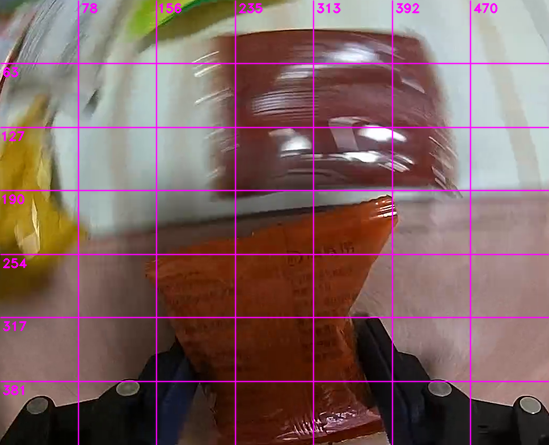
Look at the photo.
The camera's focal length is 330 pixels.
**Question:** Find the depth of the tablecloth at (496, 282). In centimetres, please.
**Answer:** 10.8

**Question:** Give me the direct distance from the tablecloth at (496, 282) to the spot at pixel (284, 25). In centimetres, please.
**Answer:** 13.4

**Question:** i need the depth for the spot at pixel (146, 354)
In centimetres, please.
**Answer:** 12.1

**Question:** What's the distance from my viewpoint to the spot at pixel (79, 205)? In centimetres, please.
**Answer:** 12.2

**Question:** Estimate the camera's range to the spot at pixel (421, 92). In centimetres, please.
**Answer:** 10.8

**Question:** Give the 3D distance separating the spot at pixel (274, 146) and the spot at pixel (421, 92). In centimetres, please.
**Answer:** 6.0

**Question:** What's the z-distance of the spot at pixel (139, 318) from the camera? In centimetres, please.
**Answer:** 12.0

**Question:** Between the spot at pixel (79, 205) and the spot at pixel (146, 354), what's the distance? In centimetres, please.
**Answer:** 6.9

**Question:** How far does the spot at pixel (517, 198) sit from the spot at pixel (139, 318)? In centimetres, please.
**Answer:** 16.3

